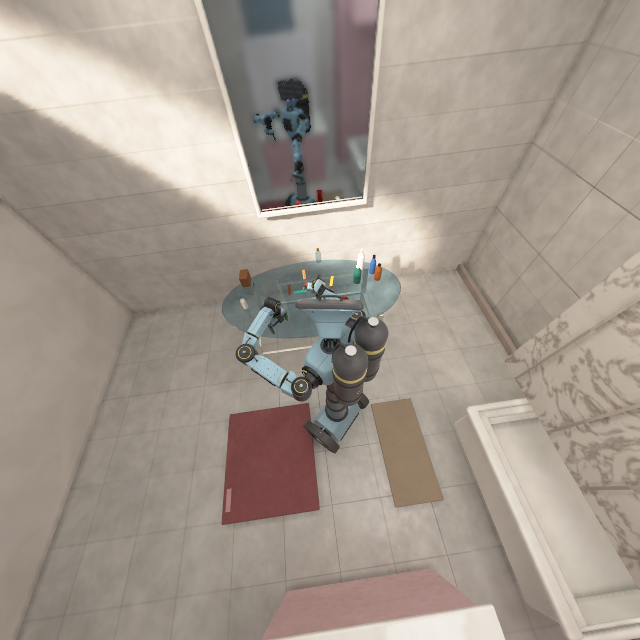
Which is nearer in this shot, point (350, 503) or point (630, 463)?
point (630, 463)

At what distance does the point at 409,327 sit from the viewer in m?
2.99

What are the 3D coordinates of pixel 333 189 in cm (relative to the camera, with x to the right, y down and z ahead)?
(12.1, -116.6, 227.9)

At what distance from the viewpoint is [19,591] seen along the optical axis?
1.83 metres

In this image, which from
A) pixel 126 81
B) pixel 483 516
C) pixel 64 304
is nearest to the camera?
pixel 126 81

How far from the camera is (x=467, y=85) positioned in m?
1.84

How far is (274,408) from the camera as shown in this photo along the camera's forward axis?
8.309ft

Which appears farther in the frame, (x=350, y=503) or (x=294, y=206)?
(x=294, y=206)

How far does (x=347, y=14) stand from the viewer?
145.4 centimetres

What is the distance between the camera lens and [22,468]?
195.2 cm

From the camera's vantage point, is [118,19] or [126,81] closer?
[118,19]

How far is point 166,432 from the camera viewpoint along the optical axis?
249.7cm

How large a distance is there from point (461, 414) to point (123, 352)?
3776 millimetres

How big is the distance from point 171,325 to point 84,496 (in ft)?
5.87

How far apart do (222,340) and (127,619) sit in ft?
7.41

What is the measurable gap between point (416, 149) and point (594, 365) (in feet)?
6.43

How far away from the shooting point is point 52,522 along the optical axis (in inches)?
82.75

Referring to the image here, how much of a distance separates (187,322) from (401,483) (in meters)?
2.93

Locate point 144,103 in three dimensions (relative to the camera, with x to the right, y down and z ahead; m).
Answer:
(-1.168, -1.441, 1.697)

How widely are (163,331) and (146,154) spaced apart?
6.499ft

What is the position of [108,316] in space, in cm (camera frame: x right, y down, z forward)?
(-246.2, -4.1, 296.9)

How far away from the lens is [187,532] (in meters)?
2.05

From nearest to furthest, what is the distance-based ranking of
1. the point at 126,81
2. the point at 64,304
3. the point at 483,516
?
the point at 126,81 → the point at 483,516 → the point at 64,304
